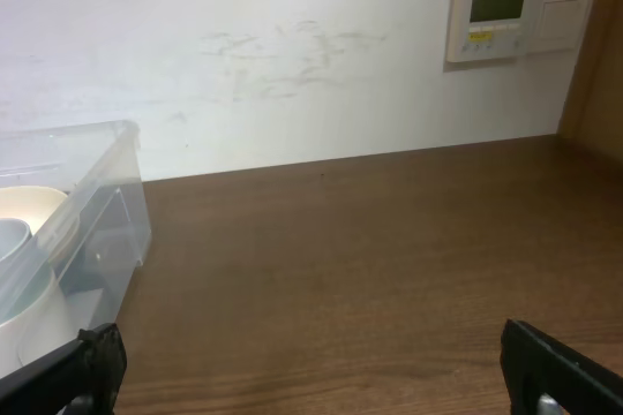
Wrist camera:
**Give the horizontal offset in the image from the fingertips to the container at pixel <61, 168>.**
27.6cm left.

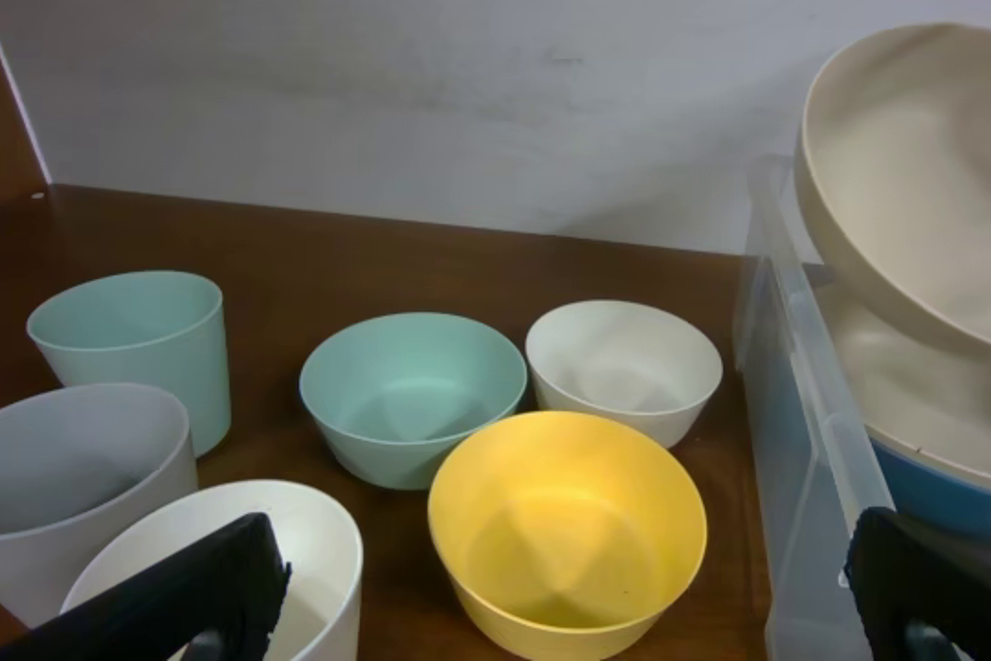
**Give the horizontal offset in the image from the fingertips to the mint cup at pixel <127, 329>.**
23.6cm left.

